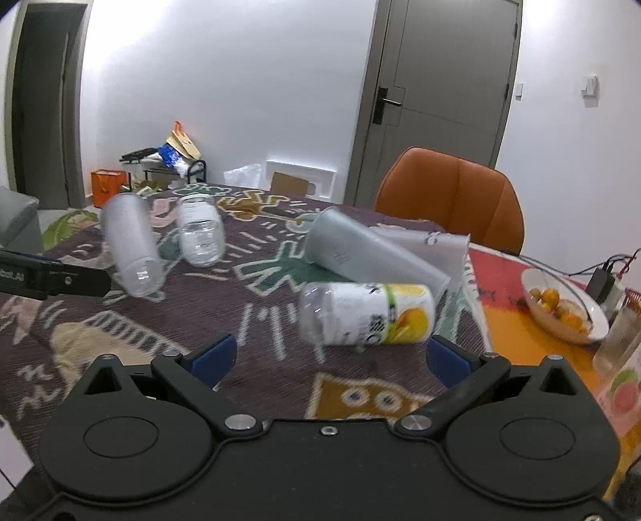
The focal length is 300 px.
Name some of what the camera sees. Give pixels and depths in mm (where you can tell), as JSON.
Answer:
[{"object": "yellow-labelled cup", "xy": [369, 313], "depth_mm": 265}, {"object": "glass", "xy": [617, 341]}, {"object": "orange chair", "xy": [453, 200], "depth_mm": 839}]

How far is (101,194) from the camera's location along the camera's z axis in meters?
2.023

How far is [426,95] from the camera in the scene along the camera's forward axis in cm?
145.6

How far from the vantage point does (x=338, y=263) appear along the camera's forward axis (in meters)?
0.380

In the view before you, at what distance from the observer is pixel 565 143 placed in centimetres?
82.0

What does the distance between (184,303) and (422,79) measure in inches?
67.38

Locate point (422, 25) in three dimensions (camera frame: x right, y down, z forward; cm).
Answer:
(53.8, -138.0, 124.4)

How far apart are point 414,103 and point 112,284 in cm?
170.6

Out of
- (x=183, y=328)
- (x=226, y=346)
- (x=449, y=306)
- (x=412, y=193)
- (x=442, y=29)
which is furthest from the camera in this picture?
(x=442, y=29)

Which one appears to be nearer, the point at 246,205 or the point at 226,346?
the point at 226,346

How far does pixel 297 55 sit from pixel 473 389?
6.285 ft

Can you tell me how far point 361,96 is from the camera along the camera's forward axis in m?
1.532

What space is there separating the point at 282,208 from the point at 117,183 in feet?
7.229

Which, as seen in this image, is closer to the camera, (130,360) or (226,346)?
(226,346)

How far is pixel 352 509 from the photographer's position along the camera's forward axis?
0.114ft

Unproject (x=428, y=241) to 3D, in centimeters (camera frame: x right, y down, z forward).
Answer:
(13.1, -3.1, 38.1)

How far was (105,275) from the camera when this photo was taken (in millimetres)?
159

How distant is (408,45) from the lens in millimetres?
1326
